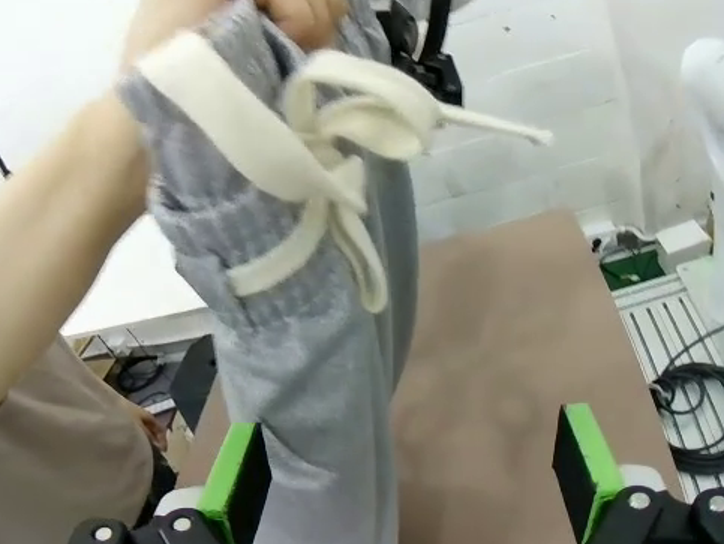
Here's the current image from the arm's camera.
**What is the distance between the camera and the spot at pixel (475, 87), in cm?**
164.4

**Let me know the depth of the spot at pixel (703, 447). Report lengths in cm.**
56.3

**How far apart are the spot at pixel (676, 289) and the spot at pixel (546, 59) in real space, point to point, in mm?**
1056

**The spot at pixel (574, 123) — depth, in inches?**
65.7

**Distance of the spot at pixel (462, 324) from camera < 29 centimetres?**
no

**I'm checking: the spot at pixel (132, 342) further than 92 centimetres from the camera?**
yes

